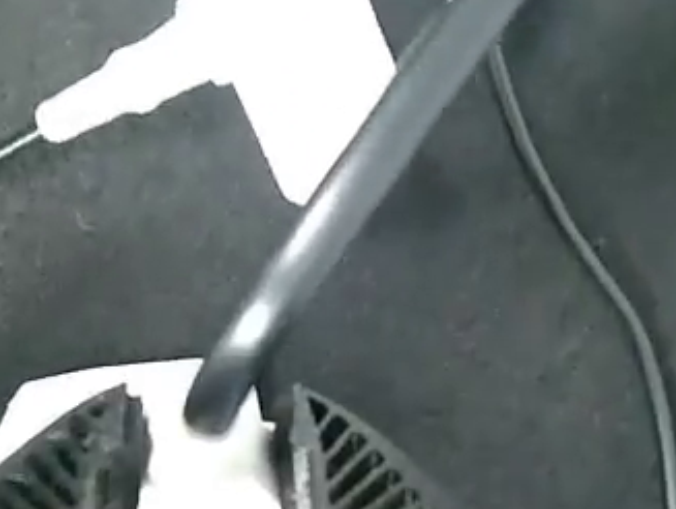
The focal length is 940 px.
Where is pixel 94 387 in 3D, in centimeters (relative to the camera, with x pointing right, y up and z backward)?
(-4.8, -2.6, -18.2)

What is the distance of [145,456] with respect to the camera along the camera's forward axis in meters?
0.122

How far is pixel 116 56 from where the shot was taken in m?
0.158

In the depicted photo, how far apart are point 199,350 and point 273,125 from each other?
61 millimetres

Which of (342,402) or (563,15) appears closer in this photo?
(563,15)

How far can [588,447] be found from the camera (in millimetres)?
199

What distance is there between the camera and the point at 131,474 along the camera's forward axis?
11.6 centimetres

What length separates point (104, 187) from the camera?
17.8 cm

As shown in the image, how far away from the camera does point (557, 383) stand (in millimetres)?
194

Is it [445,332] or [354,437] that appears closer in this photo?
[354,437]

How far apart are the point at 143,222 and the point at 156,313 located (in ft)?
0.064

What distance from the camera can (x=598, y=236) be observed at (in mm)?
183

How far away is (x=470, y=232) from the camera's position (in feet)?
0.599

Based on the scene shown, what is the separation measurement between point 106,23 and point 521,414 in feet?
0.369

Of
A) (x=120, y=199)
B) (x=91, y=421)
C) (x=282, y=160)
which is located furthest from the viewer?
(x=120, y=199)

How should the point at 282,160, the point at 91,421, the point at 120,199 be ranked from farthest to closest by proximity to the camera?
the point at 120,199 → the point at 282,160 → the point at 91,421

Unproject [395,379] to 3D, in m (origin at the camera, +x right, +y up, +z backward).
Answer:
(0.012, -0.026, -0.194)

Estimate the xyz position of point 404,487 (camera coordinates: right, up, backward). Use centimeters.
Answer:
(0.8, -2.7, -10.8)

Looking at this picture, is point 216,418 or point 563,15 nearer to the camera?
point 216,418

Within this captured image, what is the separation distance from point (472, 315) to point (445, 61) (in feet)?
0.248

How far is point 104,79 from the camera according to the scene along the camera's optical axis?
158 mm

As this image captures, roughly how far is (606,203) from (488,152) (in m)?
0.024
